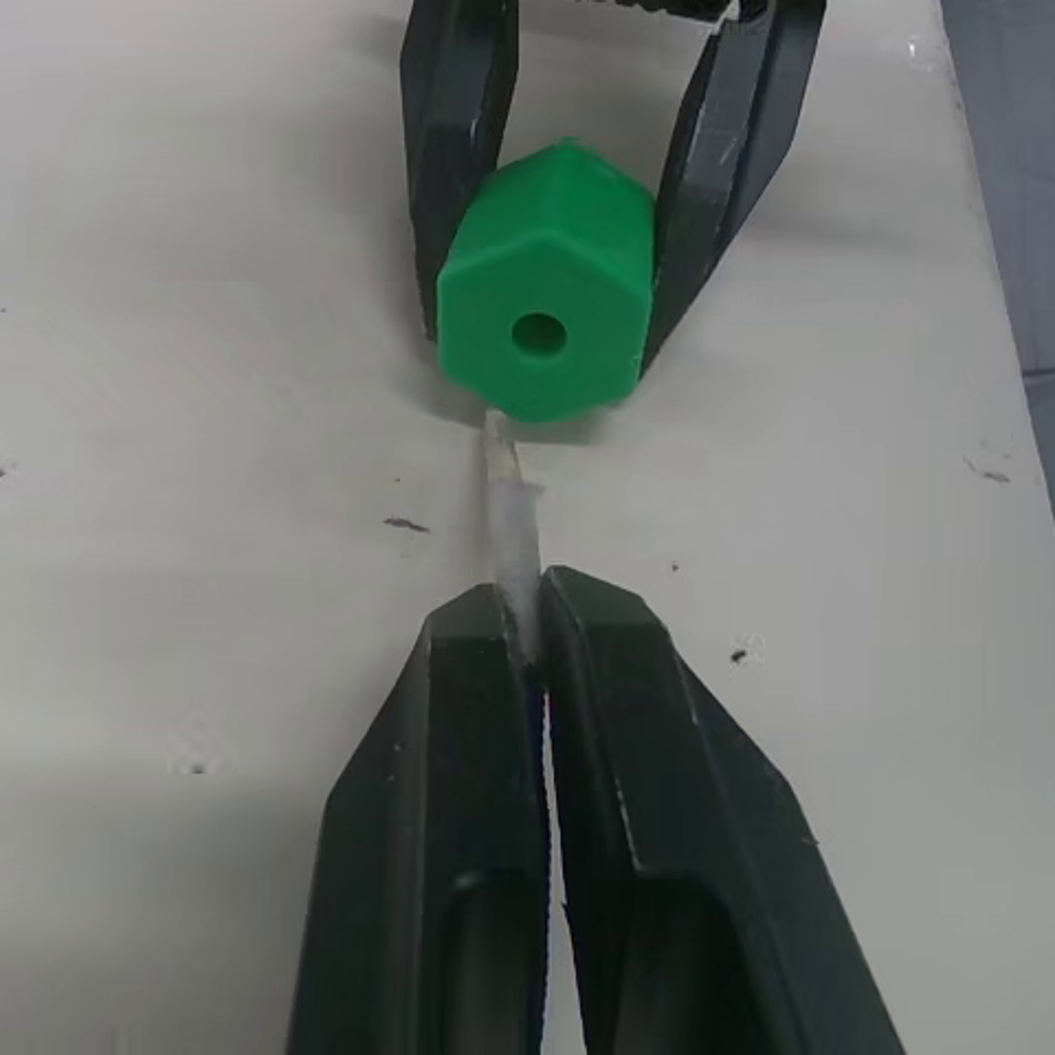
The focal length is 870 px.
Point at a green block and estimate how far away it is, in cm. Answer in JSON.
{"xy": [548, 269], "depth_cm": 10.8}
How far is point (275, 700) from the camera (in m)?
0.105
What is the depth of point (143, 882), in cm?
9.4
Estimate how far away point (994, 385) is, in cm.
14.6
